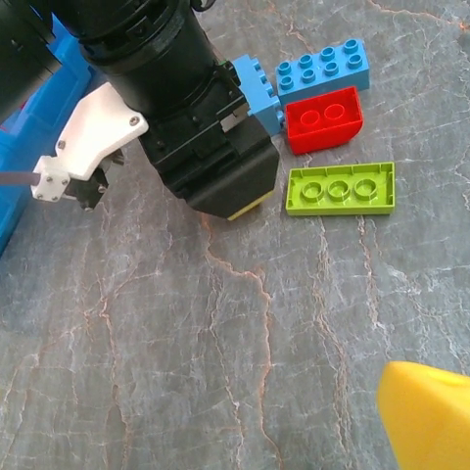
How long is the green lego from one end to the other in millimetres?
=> around 64 mm
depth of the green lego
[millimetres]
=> around 249 mm
